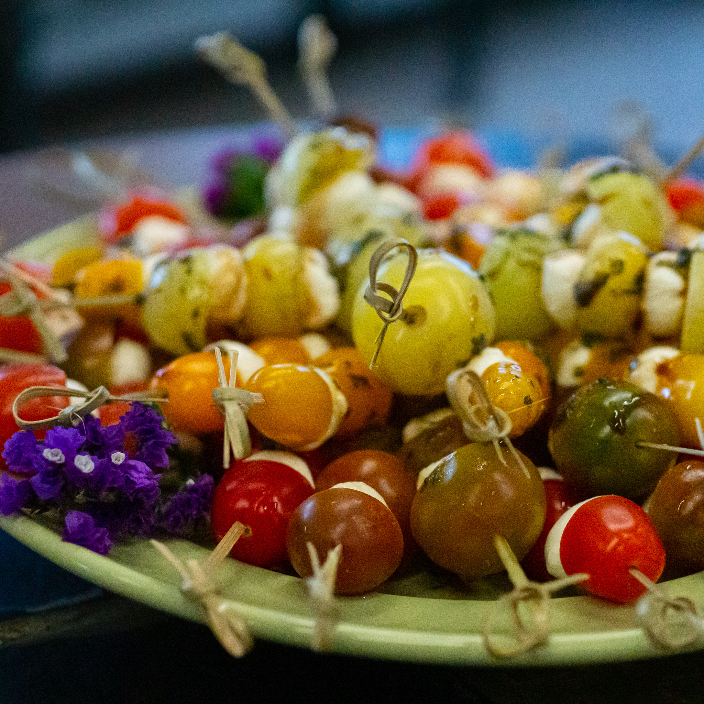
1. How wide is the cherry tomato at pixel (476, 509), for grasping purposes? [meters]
About 0.026 meters
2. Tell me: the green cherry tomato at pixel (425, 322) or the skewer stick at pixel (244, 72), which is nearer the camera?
The green cherry tomato
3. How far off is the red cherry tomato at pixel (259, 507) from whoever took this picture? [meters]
About 0.223 meters
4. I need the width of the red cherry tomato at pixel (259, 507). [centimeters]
About 2.2 centimeters
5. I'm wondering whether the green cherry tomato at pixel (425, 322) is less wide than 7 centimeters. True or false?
True
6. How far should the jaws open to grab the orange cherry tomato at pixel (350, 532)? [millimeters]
About 22 millimeters
